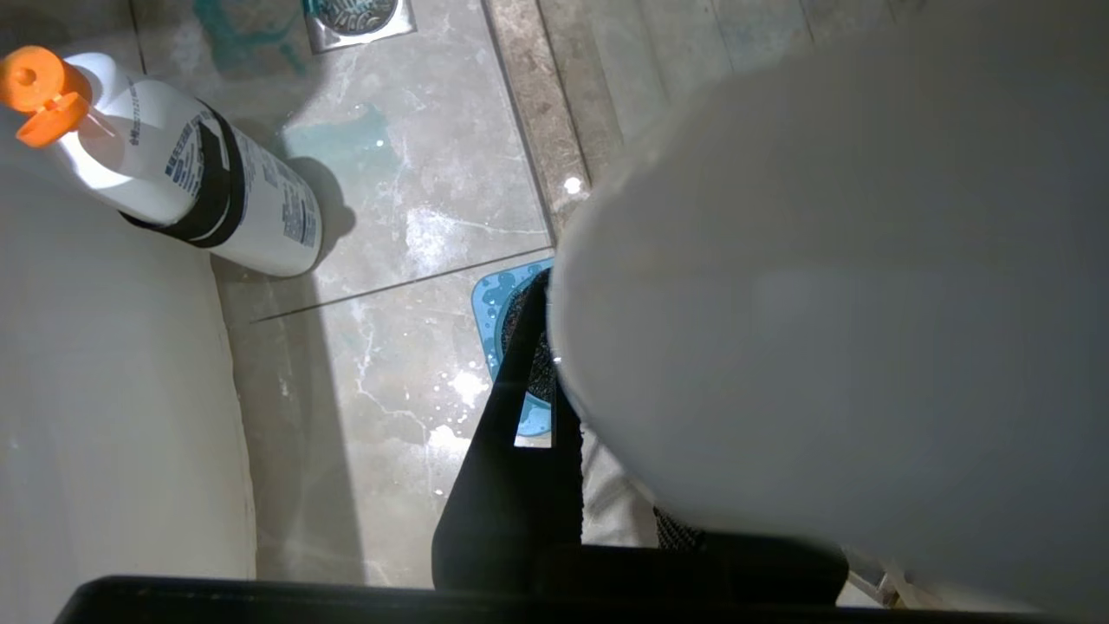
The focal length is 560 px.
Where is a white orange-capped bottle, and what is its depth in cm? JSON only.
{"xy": [208, 181], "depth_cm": 33.8}
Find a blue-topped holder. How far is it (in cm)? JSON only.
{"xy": [489, 304], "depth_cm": 33.3}
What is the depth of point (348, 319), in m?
0.505
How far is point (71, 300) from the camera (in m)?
0.339
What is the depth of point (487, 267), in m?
0.512
